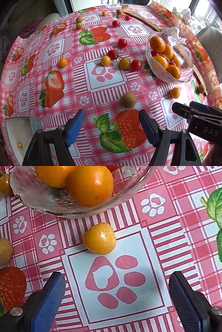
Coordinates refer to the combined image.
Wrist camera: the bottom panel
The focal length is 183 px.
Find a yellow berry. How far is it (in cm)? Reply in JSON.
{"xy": [99, 238], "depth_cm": 12.8}
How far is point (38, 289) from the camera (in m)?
0.152
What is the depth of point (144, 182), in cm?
10.7
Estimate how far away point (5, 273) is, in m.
0.164
